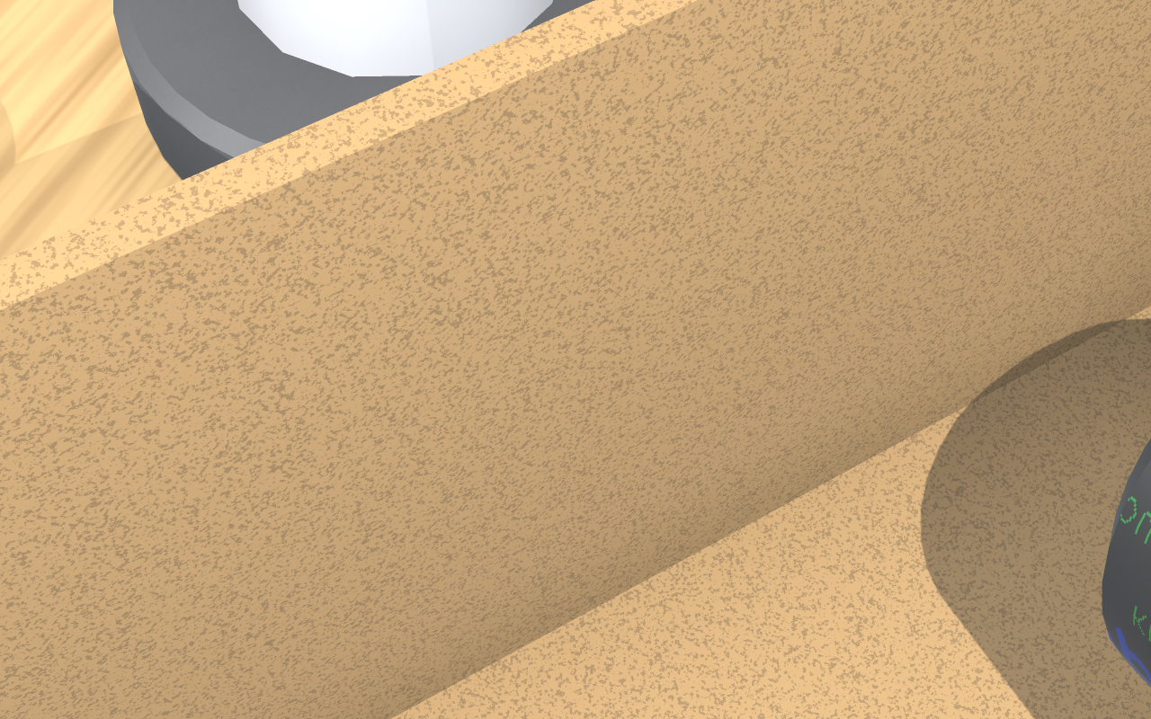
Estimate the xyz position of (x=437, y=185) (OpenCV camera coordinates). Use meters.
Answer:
(-0.018, -0.023, 0.237)

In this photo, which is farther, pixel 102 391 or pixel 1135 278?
pixel 1135 278

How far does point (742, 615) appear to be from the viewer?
371 mm

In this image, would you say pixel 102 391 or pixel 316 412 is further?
pixel 316 412

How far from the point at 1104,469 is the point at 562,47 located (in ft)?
0.672

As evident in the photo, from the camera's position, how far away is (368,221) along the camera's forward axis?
0.772ft

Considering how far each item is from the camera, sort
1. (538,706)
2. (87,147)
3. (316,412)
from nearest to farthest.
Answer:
(316,412) → (538,706) → (87,147)

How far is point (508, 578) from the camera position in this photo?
13.35 inches

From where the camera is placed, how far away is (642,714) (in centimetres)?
35.9

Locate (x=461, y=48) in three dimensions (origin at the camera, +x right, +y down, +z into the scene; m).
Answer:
(-0.026, -0.071, 0.409)

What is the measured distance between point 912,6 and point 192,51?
0.206m

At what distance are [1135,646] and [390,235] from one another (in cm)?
12.1

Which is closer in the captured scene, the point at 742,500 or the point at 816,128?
the point at 816,128

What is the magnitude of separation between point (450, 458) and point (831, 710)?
111 mm

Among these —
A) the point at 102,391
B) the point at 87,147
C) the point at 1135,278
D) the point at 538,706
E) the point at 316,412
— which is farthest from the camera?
the point at 87,147

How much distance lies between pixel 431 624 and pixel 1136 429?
0.541ft

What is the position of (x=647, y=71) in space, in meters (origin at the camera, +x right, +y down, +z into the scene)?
(0.010, -0.039, 0.243)

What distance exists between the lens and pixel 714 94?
0.256 m

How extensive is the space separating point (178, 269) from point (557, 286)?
68mm

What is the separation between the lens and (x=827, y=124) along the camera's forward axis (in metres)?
0.278

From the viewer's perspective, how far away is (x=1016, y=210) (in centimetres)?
33.7

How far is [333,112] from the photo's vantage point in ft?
1.331

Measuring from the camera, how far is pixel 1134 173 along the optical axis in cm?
35.2
